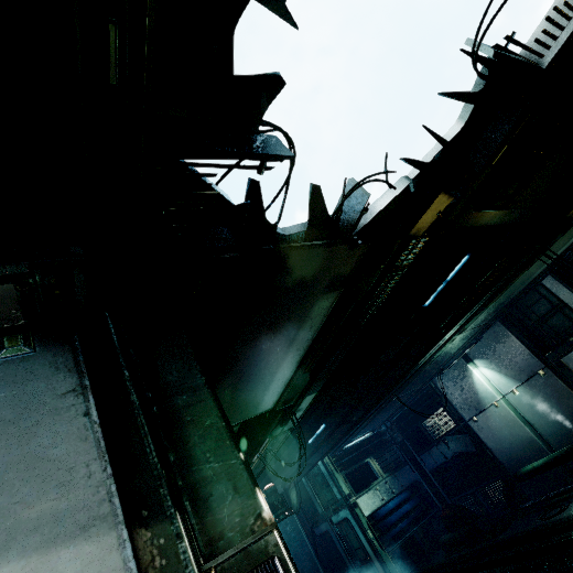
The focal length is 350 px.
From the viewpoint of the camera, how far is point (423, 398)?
13.1 meters

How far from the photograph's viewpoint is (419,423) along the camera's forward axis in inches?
524

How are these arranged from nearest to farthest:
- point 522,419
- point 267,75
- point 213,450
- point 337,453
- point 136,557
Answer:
1. point 136,557
2. point 213,450
3. point 267,75
4. point 522,419
5. point 337,453

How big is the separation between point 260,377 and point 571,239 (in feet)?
25.1

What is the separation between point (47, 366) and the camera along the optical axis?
4.85 ft

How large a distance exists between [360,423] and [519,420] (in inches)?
185

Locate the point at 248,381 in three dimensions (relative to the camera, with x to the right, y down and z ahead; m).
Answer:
(-0.49, 1.24, 4.52)

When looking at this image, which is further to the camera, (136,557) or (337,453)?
(337,453)

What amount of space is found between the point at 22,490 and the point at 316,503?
588 inches

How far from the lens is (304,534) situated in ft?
45.7

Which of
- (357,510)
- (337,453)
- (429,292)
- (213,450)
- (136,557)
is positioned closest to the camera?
(136,557)

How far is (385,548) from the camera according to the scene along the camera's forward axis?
11.3 m

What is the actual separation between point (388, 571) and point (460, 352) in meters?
7.40

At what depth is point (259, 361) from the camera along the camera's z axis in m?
4.27

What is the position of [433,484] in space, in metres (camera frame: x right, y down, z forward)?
(5.57, 7.47, 12.90)

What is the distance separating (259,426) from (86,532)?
5338 mm

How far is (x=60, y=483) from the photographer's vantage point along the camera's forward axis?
1199mm

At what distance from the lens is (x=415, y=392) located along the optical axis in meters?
12.6

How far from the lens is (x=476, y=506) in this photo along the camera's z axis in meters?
11.8

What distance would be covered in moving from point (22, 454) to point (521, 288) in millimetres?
10258

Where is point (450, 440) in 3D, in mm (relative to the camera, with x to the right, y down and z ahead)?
(5849, 5492, 12257)

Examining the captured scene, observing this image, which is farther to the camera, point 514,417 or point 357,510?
point 357,510
